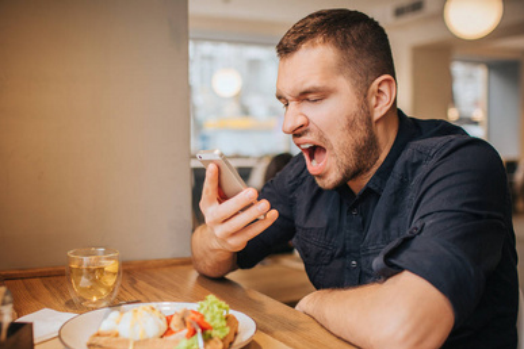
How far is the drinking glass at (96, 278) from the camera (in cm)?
118.4
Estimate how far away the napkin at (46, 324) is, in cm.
106.0
